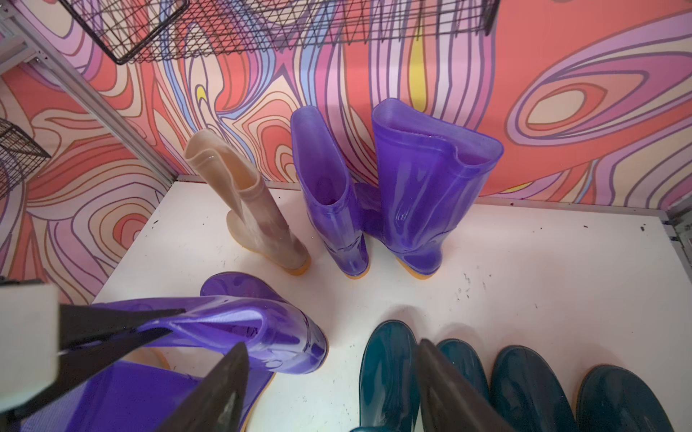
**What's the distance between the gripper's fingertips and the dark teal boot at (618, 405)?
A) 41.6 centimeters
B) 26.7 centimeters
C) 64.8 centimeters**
A) 41.6 centimeters

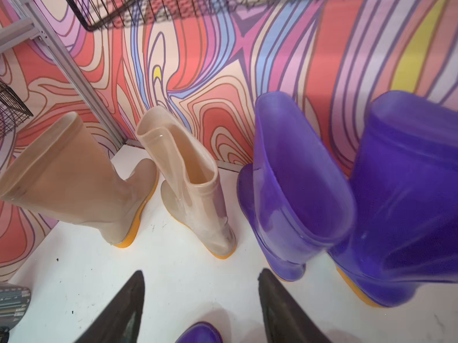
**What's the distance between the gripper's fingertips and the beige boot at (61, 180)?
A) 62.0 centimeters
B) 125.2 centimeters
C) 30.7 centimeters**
C) 30.7 centimeters

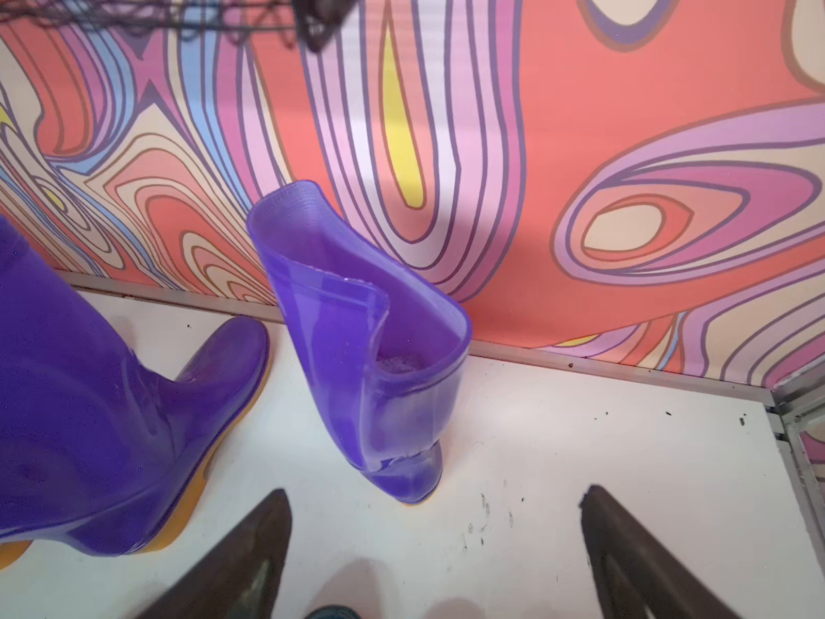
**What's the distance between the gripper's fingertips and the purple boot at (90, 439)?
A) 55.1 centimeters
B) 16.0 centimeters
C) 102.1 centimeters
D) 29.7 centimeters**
D) 29.7 centimeters

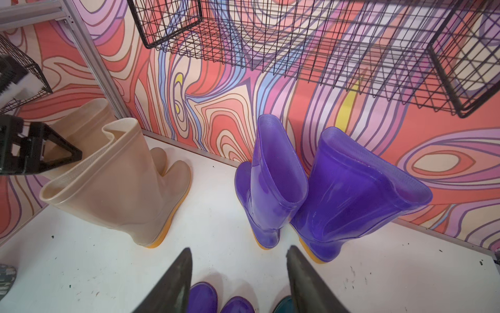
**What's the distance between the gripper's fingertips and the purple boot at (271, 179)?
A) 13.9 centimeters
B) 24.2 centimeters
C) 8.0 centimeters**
A) 13.9 centimeters

